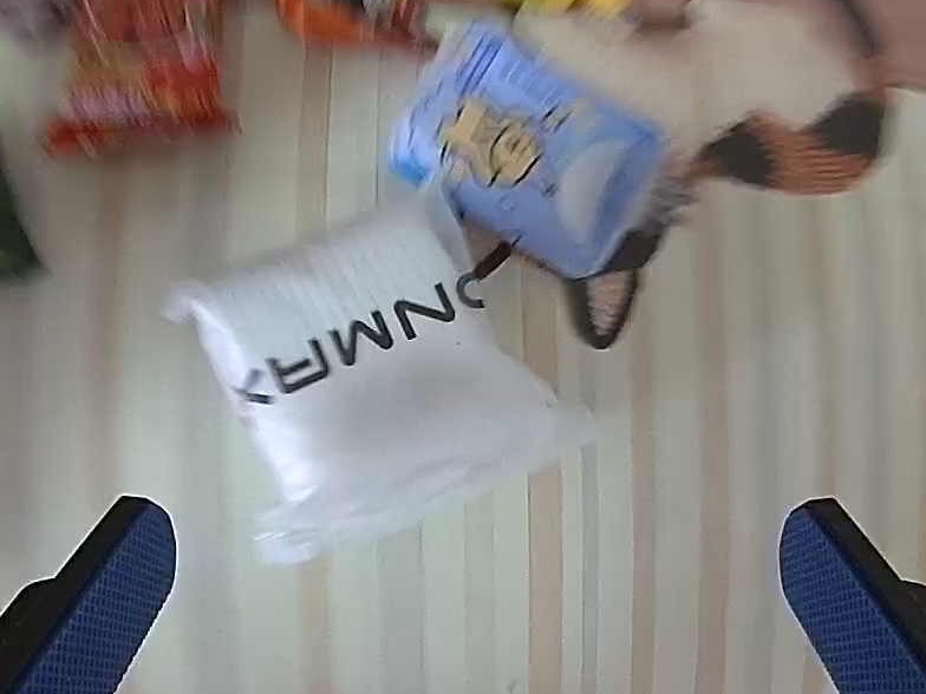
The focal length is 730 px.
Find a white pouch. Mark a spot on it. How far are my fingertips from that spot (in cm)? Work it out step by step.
Where the fingertips would meet: at (482, 493), depth ≈ 12.9 cm
White pouch: at (366, 375), depth ≈ 22.9 cm
Forward = object depth - fingertip depth = 22.9 - 12.9 = 10.0 cm
Right of the fingertips ≈ -3.6 cm
Down from the fingertips ≈ -1.0 cm
Total distance = √(forward² + right² + down²) = √(10.0² + (-3.6)² + (-1.0)²) = 10.7 cm
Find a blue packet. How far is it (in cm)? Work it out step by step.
Pixel: (543, 162)
Edge pixels: (419, 83), (637, 219)
Size in pixels = √((637 - 419)² + (219 - 83)²) = 257 px
True size ≈ 9.9 cm
Depth = focal length × true size / size in pixels = 730 × 9.9 / 257 = 28.1 cm
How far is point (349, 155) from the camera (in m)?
0.292
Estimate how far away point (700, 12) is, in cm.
33.7
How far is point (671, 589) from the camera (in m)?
0.295
